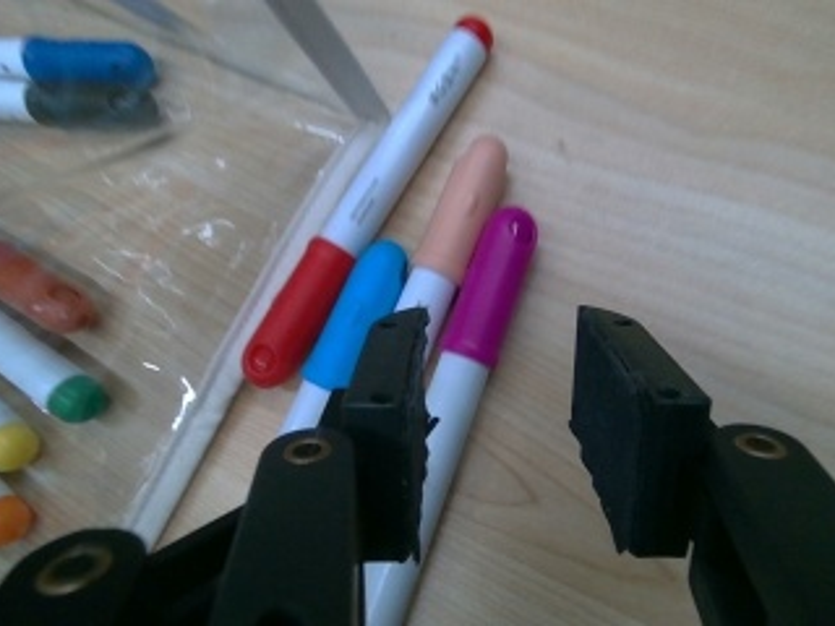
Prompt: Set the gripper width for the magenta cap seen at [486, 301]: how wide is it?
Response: 0.016m

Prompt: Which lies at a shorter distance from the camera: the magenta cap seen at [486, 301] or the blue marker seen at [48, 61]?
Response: the magenta cap

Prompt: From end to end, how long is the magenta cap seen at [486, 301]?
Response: 0.045m

